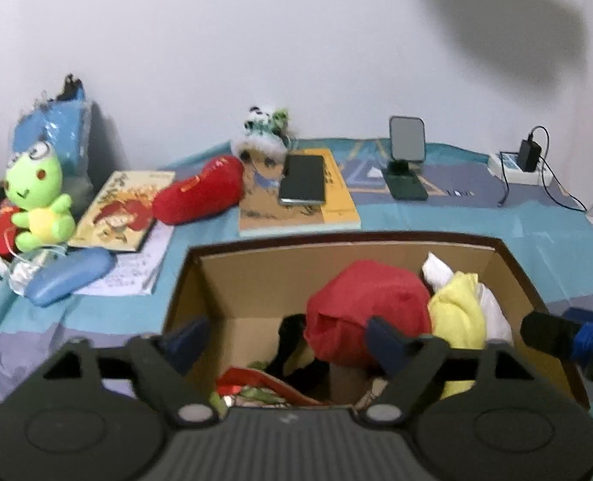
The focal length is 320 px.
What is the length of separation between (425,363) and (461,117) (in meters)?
0.657

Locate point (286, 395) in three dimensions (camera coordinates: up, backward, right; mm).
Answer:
(-107, -203, -6)

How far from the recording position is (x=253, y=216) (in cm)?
46.6

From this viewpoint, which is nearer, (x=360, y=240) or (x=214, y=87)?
(x=360, y=240)

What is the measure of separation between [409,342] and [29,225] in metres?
0.578

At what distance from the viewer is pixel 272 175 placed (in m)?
0.546

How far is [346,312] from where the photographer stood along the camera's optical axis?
0.736 ft

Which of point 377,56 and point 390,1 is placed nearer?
point 390,1

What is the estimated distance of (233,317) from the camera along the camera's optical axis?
0.332 m

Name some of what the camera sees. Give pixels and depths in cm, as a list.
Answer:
- small panda plush [262,133]: 54.1 cm
- red cloth [367,304]: 22.7 cm
- yellow towel [460,309]: 23.3 cm
- green frog plush [38,201]: 38.6 cm
- brown cardboard box [264,270]: 29.4 cm
- phone stand [406,158]: 51.9 cm

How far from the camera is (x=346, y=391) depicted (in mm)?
241

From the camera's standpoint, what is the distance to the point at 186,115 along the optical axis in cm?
56.9

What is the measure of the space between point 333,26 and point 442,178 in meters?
0.352

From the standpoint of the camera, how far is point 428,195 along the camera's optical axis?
0.531 metres

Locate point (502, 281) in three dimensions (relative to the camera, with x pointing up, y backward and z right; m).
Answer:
(-0.041, -0.271, 0.207)

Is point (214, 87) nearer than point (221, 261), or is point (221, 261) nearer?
point (221, 261)

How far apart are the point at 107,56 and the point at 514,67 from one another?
0.825m

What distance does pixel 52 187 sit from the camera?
39.2 cm
